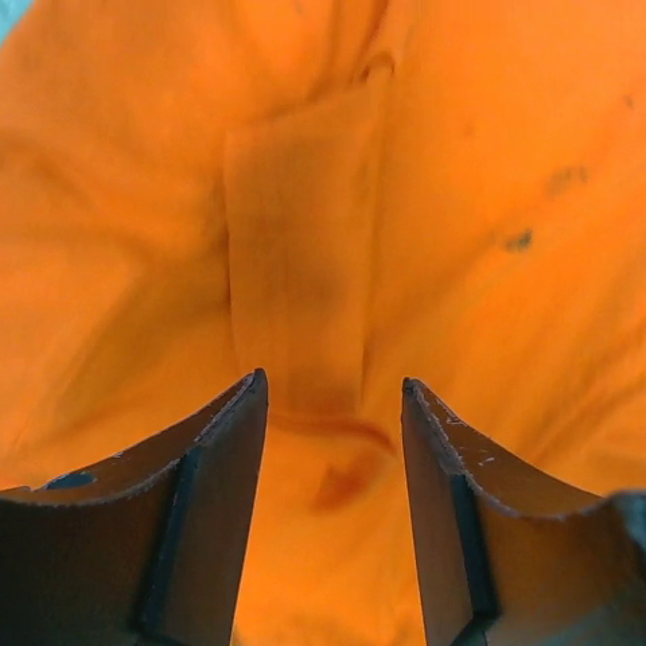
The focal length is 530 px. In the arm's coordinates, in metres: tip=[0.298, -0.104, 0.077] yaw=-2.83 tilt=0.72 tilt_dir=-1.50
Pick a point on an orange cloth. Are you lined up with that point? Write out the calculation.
Orange cloth: pixel (501, 202)
Going straight down, the gripper lands at: (308, 339)
Gap right in the image ≈ 0.081 m
Gap up in the image ≈ 0.056 m
Image right, in the arm's axes = (cos(yaw), sin(yaw)) = (cos(-2.83), sin(-2.83)) = (-0.952, -0.307)
Image up, in the arm's axes = (-sin(yaw), cos(yaw)) = (0.307, -0.952)
Move = gap right × image right + gap up × image up = 0.081 × (-0.952, -0.307) + 0.056 × (0.307, -0.952) = (-0.060, -0.078) m
Goal = tip + move = (0.298, -0.104) + (-0.060, -0.078) = (0.238, -0.182) m
Distance to move = √((-0.060)² + (-0.078)²) = 0.098 m
Lined up (within 0.02 m)? 0.098 ≥ 0.02, so no
